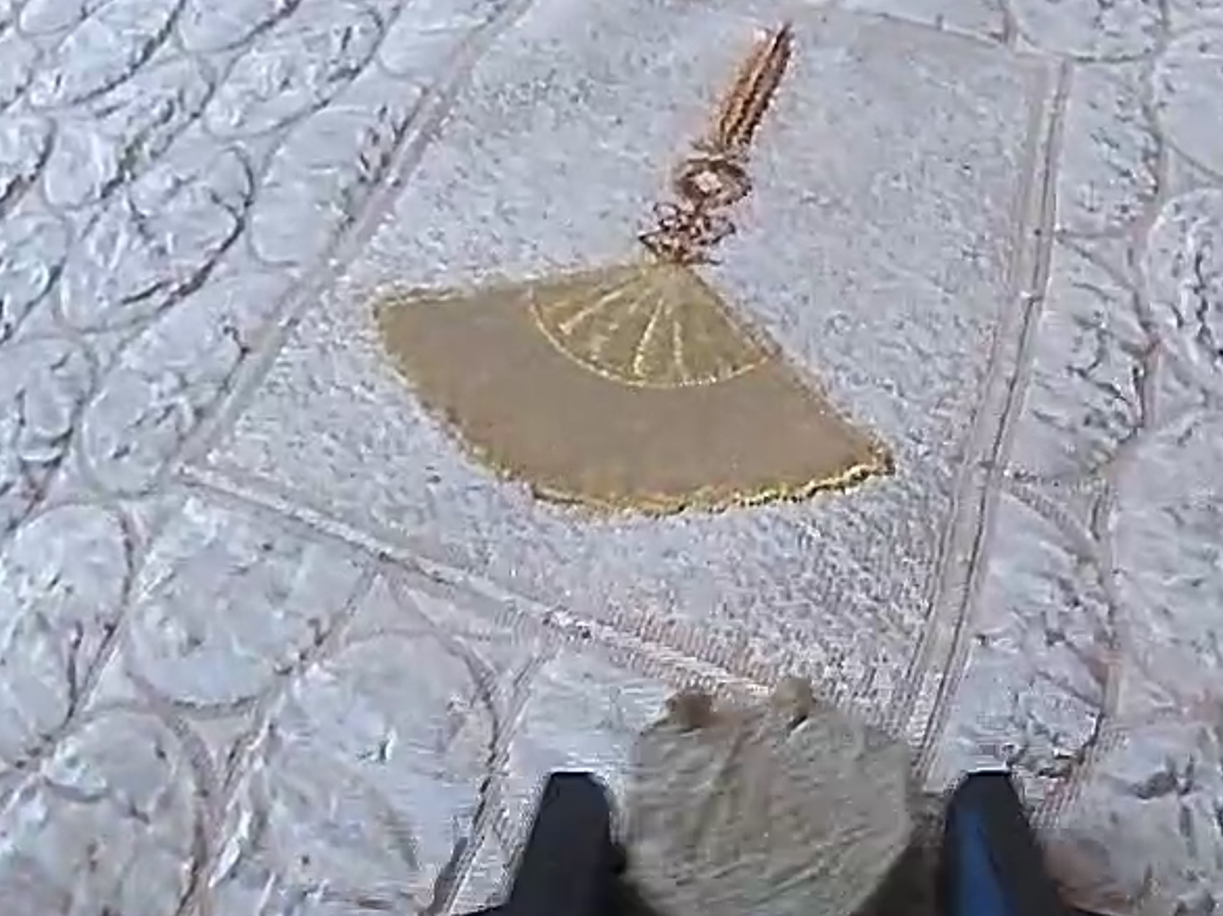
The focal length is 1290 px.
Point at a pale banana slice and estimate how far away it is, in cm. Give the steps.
Location: (771, 841)
Endpoints: (625, 850), (917, 820)
Apparent size = √((917 - 625)² + (850 - 820)²) = 294 px
Real size ≈ 2.6 cm
Distance = focal length · real size / apparent size = 1290 · 2.6 / 294 = 11.4 cm
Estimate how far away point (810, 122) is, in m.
0.20
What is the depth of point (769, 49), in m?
0.21
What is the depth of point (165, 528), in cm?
15.8
